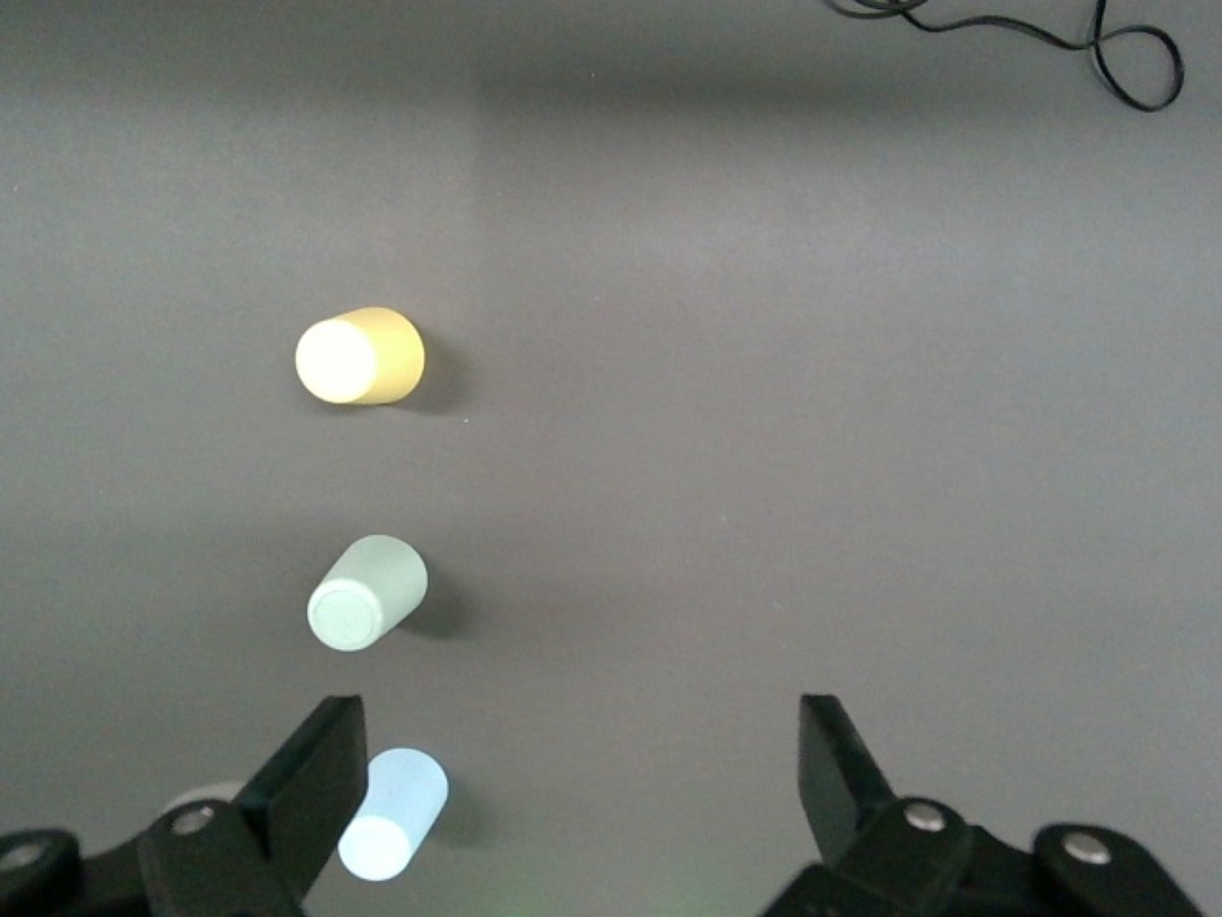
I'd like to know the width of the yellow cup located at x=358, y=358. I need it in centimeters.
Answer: 6.9 cm
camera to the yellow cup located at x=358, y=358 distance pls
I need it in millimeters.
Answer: 499 mm
